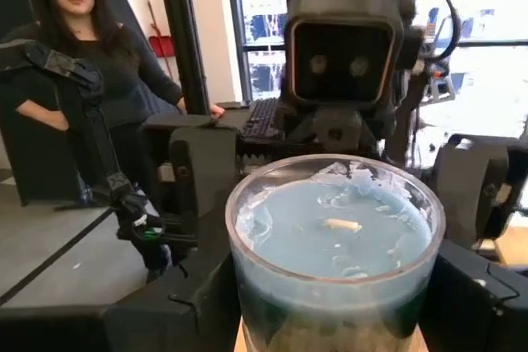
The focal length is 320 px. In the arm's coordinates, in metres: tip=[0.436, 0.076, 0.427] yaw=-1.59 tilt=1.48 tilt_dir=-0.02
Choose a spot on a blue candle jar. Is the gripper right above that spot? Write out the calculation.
Blue candle jar: at (336, 219)
Where the gripper would land: (328, 234)
Offset right in the image ≈ 0.000 m
Offset up in the image ≈ -0.021 m, after correcting for the viewing angle (in raw pixels, the point is above the landing spot)
Image right, in the arm's axes = (cos(yaw), sin(yaw)) = (cos(-1.59), sin(-1.59)) = (-0.019, -1.000)
Image up, in the arm's axes = (-sin(yaw), cos(yaw)) = (1.000, -0.019)
Move = offset right * image right + offset up * image up = 0.000 * (-0.019, -1.000) + (-0.021) * (1.000, -0.019) = (-0.021, 0.000) m
Target = tip + move = (0.436, 0.076) + (-0.021, 0.000) = (0.415, 0.076) m
Distance to move = sqrt((-0.021)^2 + 0.000^2) = 0.021 m
Lined up (within 0.02 m)? 0.021 >= 0.02, so no
